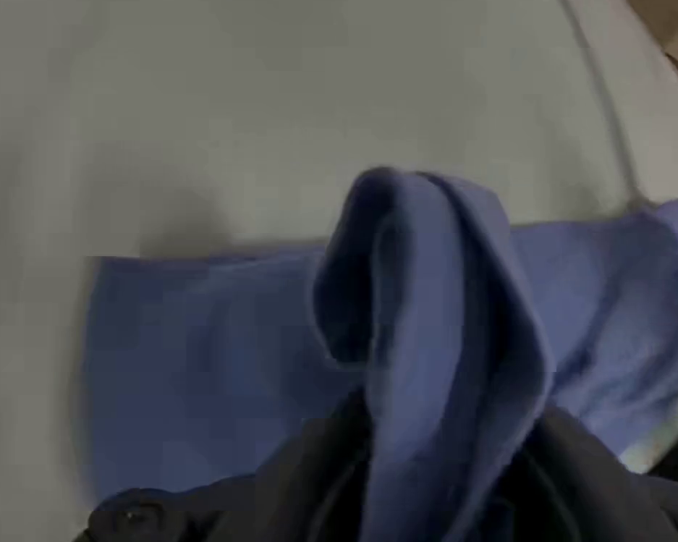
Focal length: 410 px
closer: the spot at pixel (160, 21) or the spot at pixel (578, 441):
the spot at pixel (578, 441)
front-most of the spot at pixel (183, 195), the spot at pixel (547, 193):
the spot at pixel (183, 195)
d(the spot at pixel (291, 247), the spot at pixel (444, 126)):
14.2cm
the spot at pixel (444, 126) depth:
26.6cm
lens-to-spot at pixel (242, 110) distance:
22.6cm
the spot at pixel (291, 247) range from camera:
20.9cm
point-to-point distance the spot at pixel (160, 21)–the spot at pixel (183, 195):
13.3cm
